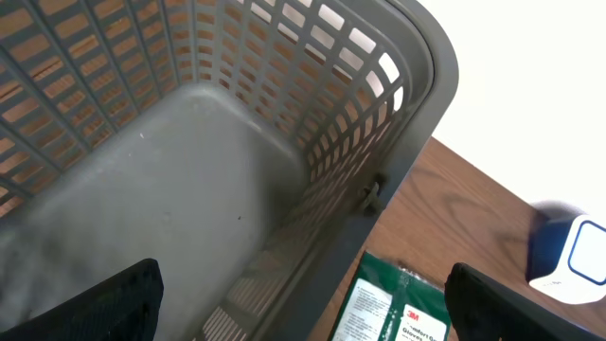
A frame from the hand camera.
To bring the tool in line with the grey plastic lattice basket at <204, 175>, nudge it left.
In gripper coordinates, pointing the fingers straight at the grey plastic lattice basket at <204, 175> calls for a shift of 5.4 inches left and 4.7 inches down.
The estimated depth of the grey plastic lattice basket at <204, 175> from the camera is 16.7 inches.
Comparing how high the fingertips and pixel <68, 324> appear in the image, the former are higher.
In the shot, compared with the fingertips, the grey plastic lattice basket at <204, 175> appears higher.
